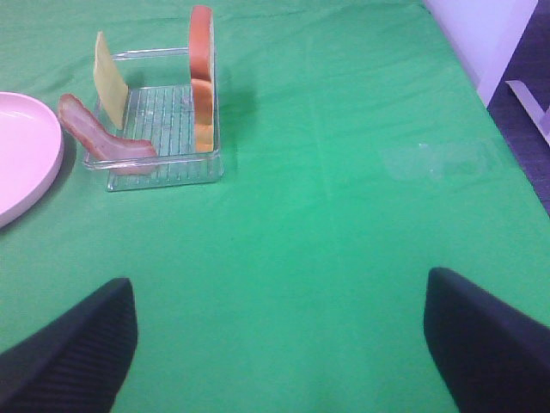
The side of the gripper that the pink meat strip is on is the left.
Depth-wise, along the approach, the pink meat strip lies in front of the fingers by 31.5 cm.
